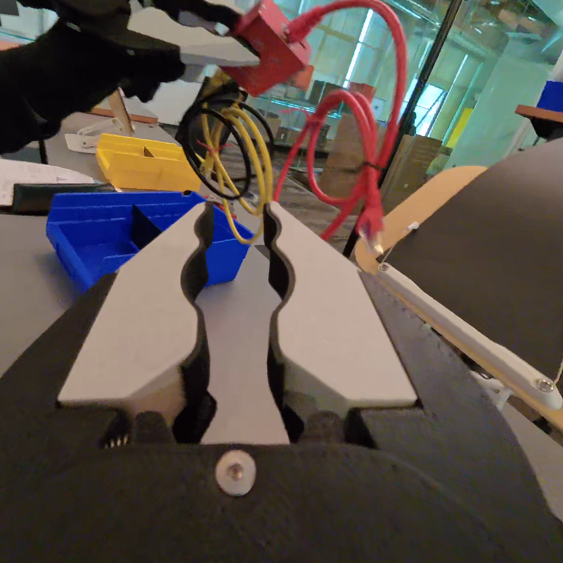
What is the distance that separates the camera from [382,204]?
3.957m

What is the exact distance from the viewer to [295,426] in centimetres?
43.3

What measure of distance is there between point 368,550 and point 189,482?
24 mm

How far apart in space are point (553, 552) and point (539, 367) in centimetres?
37.9

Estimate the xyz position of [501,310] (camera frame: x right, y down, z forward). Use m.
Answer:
(0.233, 0.026, 0.410)

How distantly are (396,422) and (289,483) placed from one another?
0.024m

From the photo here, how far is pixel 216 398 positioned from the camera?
0.429 meters

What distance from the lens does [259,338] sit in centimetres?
54.9

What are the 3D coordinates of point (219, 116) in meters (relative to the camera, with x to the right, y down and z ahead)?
(-0.054, -0.142, 0.271)

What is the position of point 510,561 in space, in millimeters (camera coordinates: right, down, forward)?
(27, 34, 51)

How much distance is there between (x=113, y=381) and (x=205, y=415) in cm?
36.4

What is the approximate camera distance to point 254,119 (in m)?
3.778

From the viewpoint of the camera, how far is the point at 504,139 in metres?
4.383

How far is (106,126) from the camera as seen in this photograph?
3.867 feet

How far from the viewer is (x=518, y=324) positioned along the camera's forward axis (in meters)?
0.398

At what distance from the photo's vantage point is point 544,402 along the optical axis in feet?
1.165

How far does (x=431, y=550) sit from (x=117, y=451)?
0.044 m
